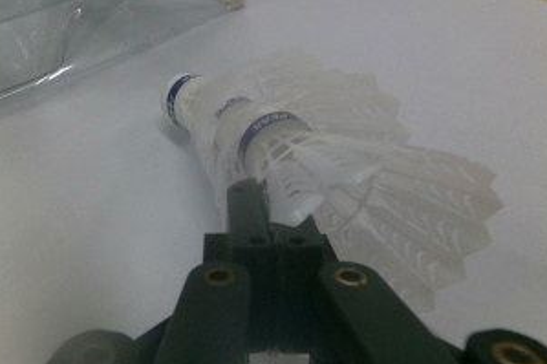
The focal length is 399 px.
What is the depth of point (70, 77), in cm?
23.9
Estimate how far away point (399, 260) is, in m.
0.12
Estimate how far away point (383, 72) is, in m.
0.22
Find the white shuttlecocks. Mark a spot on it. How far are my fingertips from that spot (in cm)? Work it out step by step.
Where the fingertips would meet: at (256, 210), depth: about 11.2 cm
White shuttlecocks: at (313, 152), depth: about 11.6 cm
Forward = object depth - fingertip depth = 11.6 - 11.2 = 0.4 cm
Right of the fingertips: about 1.7 cm
Down from the fingertips: about -1.7 cm
Total distance = sqrt(forward^2 + right^2 + down^2) = sqrt(0.4^2 + 1.7^2 + (-1.7)^2) = 2.4 cm
